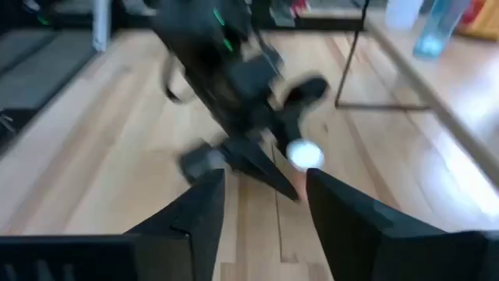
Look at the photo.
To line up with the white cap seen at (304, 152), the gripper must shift right.
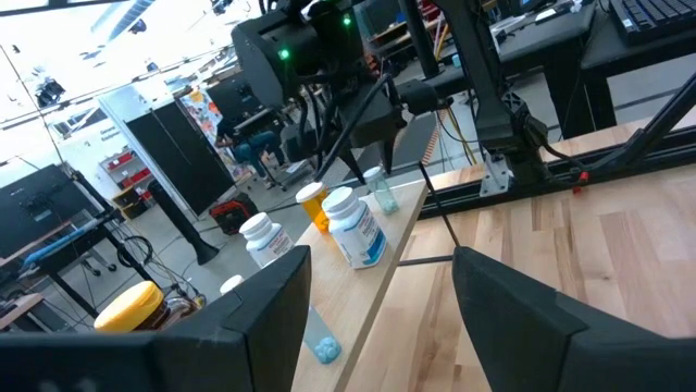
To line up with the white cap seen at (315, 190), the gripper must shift left.
